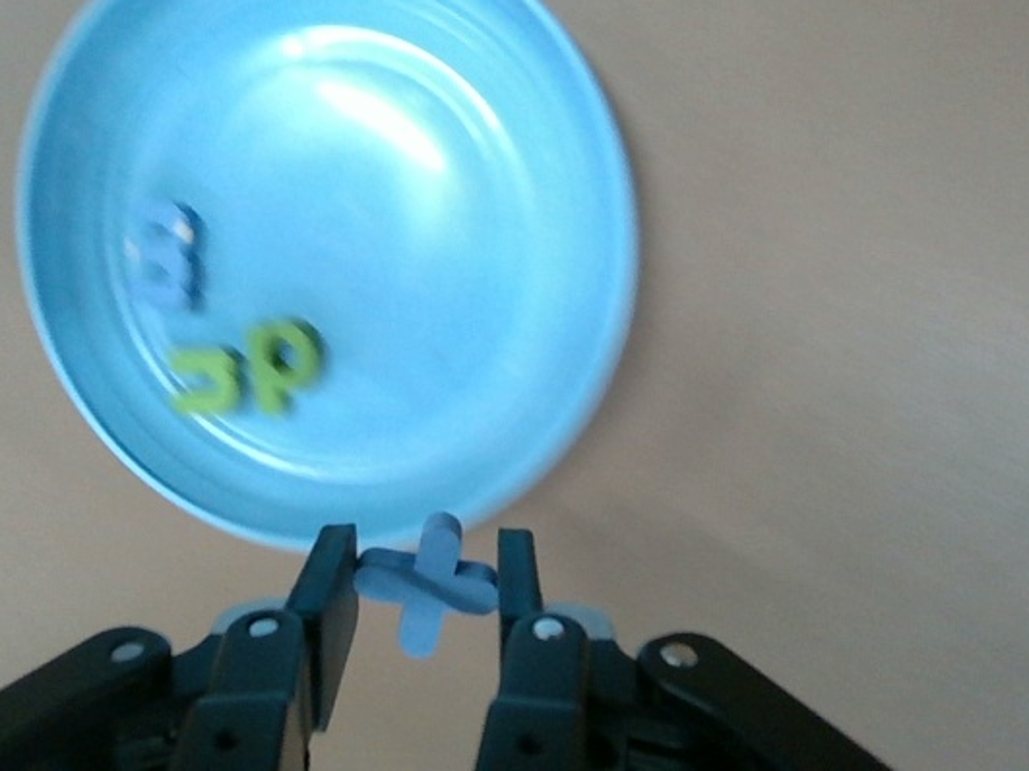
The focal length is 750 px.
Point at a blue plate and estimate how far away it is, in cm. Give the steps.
Pixel: (316, 123)
Opposite edges: (20, 239), (632, 205)
Size in the image = √((632 − 20)² + (239 − 205)²) = 613 px
True size ≈ 19.8 cm
Distance = focal length × true size / size in the image = 750 × 19.8 / 613 = 24.2 cm
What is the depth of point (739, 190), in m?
0.23
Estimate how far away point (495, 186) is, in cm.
23.9
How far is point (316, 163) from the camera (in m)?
0.25
